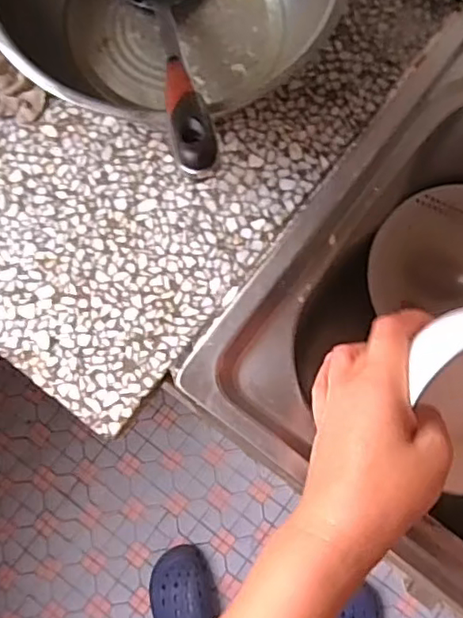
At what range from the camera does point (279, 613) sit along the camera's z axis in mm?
279

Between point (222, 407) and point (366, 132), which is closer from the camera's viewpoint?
point (222, 407)

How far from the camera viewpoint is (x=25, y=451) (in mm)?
1175

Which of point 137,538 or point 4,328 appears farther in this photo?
point 137,538

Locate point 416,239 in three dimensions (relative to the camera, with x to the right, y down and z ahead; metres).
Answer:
(0.190, -0.071, 0.607)

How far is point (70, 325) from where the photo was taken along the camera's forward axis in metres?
0.443

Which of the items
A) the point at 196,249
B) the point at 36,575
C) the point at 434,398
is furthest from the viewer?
the point at 36,575

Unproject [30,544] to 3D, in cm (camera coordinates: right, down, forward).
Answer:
(-38.3, 44.8, 115.4)

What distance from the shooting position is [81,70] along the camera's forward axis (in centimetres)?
47.9

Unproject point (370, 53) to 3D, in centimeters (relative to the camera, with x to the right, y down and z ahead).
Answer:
(11.2, -20.6, 48.2)

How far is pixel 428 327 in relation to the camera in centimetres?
35.2

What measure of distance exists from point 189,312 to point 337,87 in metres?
0.216

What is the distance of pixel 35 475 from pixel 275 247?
913mm

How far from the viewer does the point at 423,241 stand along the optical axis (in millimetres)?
608

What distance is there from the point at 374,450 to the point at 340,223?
0.203 meters

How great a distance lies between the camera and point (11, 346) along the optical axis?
440mm

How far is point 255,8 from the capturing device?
487 millimetres

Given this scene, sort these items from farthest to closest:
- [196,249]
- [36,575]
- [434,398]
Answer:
[36,575], [196,249], [434,398]

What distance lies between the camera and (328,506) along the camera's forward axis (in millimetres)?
305

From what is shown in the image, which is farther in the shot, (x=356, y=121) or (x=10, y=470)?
(x=10, y=470)

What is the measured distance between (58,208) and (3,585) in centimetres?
95.1

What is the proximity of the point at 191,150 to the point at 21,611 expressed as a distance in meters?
1.094

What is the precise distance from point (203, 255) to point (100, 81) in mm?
163
